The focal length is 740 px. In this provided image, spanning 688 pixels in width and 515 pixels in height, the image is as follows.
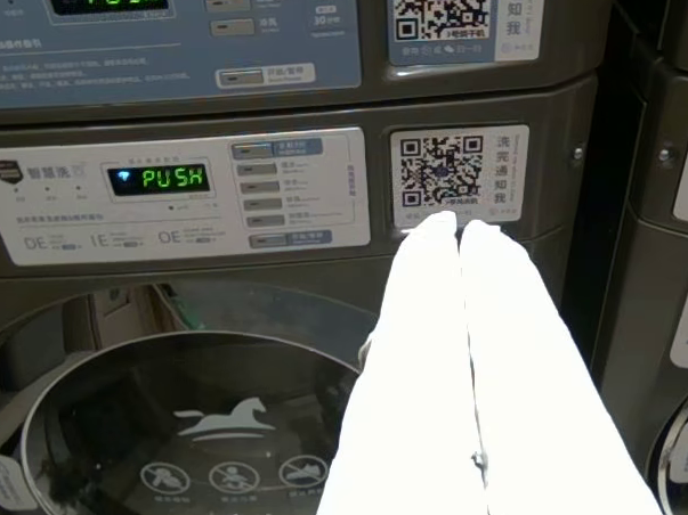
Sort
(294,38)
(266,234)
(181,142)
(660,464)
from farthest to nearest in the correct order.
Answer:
1. (660,464)
2. (266,234)
3. (181,142)
4. (294,38)

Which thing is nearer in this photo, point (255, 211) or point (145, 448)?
point (255, 211)

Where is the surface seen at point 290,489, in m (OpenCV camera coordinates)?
(-0.060, 0.262, 0.835)

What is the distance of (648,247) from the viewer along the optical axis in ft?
2.061

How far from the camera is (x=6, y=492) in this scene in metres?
0.827

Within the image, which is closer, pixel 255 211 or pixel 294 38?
pixel 294 38

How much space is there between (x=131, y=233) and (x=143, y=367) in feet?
0.602

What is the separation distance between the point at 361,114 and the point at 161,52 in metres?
0.137

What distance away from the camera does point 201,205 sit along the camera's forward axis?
57.5 cm

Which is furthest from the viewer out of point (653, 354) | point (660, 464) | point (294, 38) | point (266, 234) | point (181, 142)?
point (660, 464)

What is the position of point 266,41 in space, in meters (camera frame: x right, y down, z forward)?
(-0.049, -0.139, 0.492)

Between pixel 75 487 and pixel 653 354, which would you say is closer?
pixel 653 354

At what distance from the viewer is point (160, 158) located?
0.548 m

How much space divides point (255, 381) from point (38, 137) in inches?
12.15

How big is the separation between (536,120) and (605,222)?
17.7 cm

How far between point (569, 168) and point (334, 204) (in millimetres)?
188

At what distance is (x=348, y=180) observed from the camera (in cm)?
56.3

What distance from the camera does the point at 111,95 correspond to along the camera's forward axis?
51.6cm

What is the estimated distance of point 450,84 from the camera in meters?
0.518

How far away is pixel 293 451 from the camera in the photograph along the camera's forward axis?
794mm

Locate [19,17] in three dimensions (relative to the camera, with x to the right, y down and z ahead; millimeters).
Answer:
(-201, -149, 484)

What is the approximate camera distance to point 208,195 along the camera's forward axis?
22.40 inches

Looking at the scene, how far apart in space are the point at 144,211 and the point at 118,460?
353 mm
